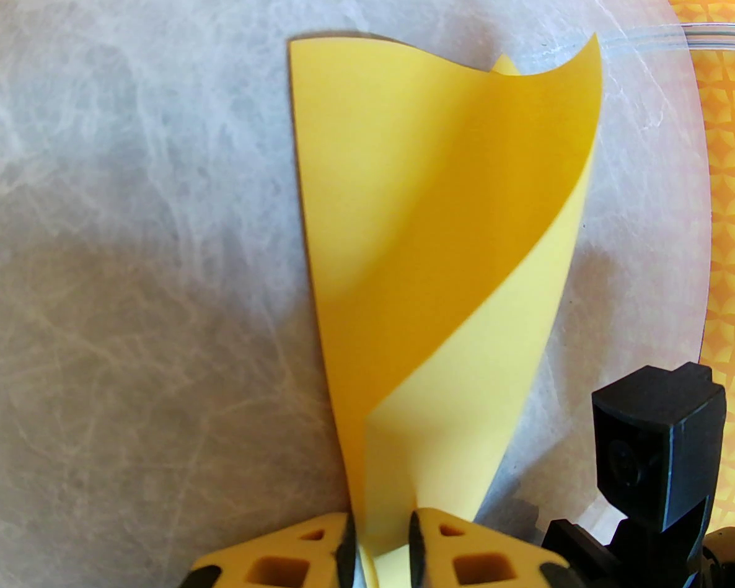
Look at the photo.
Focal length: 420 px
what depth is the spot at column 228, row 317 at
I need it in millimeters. Roughly 69 millimeters.
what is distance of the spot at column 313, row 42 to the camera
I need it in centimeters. Roughly 7.0 centimeters.
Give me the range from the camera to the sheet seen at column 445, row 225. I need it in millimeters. Roughly 86 millimeters.
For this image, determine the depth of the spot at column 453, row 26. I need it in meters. Roughly 0.091 meters.
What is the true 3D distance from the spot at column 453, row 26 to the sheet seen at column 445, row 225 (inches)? Roughly 2.3 inches.
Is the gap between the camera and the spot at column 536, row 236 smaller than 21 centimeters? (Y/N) Y.
